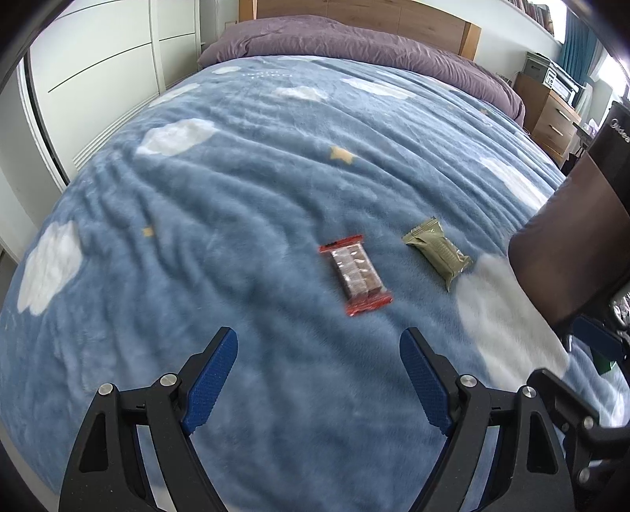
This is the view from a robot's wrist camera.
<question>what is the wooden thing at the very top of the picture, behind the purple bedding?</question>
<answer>it's the headboard of a bed.</answer>
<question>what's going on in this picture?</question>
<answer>a two-fingered gripper is held over a bed with a blue cloud-patterned cover that has two small wrapped snacks lying on it.</answer>
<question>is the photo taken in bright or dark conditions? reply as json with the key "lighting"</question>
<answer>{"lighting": "bright"}</answer>
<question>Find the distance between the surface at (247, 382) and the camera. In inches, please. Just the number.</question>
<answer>5</answer>
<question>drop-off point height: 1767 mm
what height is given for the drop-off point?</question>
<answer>the drop-off point height is 1767 mm.</answer>
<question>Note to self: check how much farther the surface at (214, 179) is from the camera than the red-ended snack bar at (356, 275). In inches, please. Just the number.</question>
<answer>2</answer>
